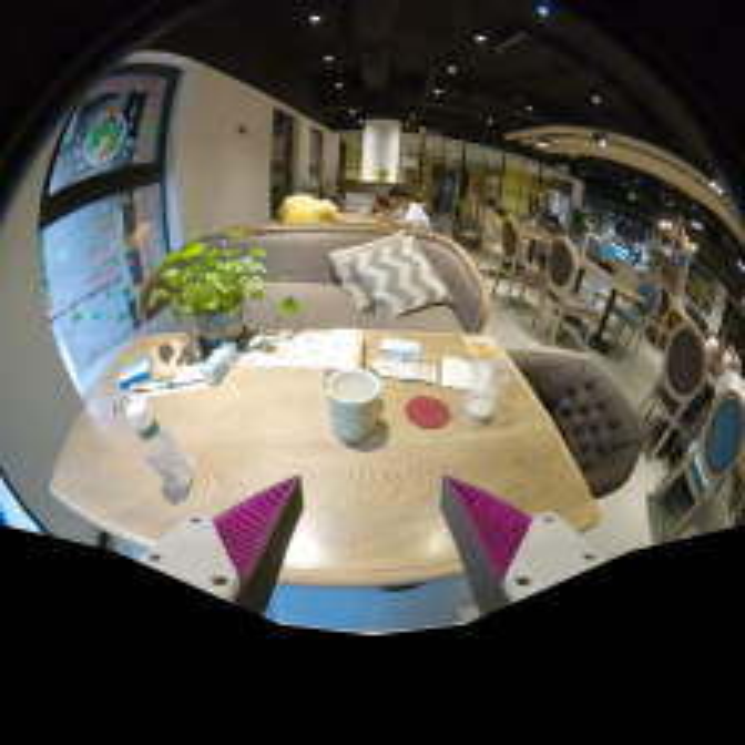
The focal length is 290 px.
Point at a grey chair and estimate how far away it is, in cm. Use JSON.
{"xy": [596, 417], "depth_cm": 73.1}
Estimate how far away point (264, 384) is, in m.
0.593
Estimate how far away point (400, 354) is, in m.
0.680
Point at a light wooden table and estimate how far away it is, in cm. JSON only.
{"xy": [317, 483], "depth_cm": 41.9}
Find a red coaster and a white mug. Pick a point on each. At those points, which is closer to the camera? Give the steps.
Red coaster: pixel (427, 414), depth: about 55.6 cm
White mug: pixel (354, 407), depth: about 43.5 cm
Comparison: 43.5 < 55.6
Closer: white mug
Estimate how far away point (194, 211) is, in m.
1.564
